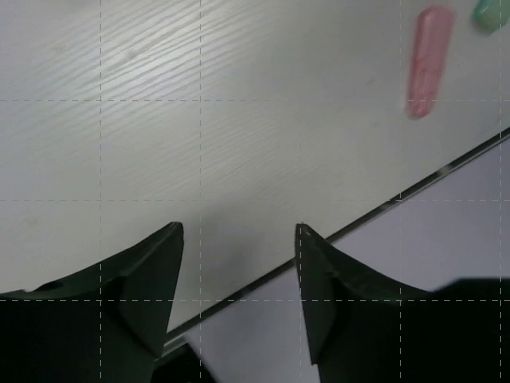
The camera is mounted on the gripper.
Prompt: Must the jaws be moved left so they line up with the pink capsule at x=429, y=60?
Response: No.

